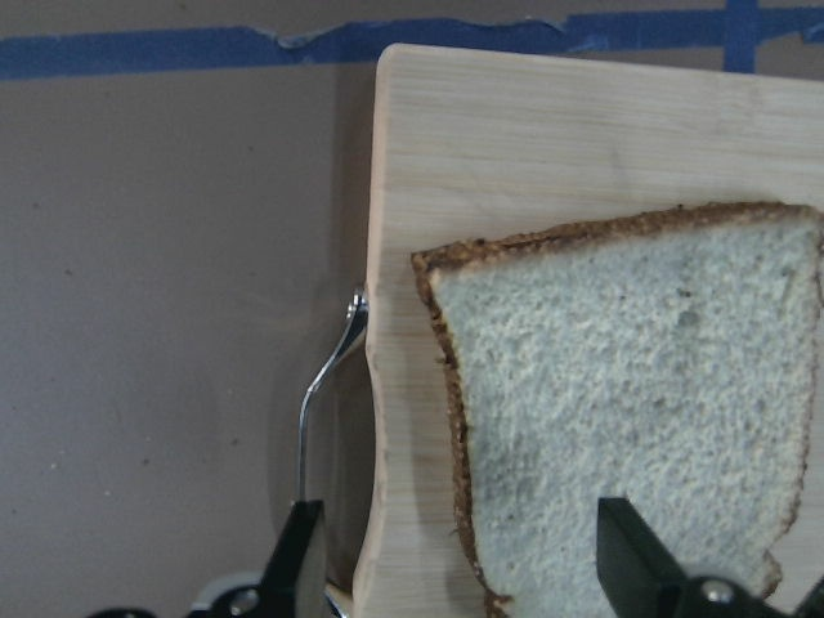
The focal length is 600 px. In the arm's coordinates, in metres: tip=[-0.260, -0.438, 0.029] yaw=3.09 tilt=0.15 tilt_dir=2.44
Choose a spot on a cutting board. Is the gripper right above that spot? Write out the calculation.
Cutting board: pixel (515, 142)
Where the gripper would land: (458, 523)
Error right in the picture ≈ 0.018 m
Error up in the picture ≈ 0.101 m
Picture right, in the arm's axes = (cos(yaw), sin(yaw)) = (cos(3.09), sin(3.09)) = (-0.999, 0.052)
Picture up, in the arm's axes = (-sin(yaw), cos(yaw)) = (-0.052, -0.999)
Move = error right · picture right + error up · picture up = 0.018 · (-0.999, 0.052) + 0.101 · (-0.052, -0.999) = (-0.023, -0.100) m
New position = tip + move = (-0.260, -0.438) + (-0.023, -0.100) = (-0.283, -0.538) m
Length of the move = √((-0.023)² + (-0.100)²) = 0.103 m
Lined up (within 0.02 m)? 0.103 ≥ 0.02, so no
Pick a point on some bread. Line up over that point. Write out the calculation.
Bread: pixel (631, 412)
Where the gripper would land: (458, 523)
Error right in the picture ≈ 0.048 m
Error up in the picture ≈ 0.029 m
Picture right, in the arm's axes = (cos(yaw), sin(yaw)) = (cos(3.09), sin(3.09)) = (-0.999, 0.052)
Picture up, in the arm's axes = (-sin(yaw), cos(yaw)) = (-0.052, -0.999)
Move = error right · picture right + error up · picture up = 0.048 · (-0.999, 0.052) + 0.029 · (-0.052, -0.999) = (-0.049, -0.026) m
New position = tip + move = (-0.260, -0.438) + (-0.049, -0.026) = (-0.309, -0.464) m
Length of the move = √((-0.049)² + (-0.026)²) = 0.055 m
Lined up before moving (within 0.02 m)? 0.055 ≥ 0.02, so no
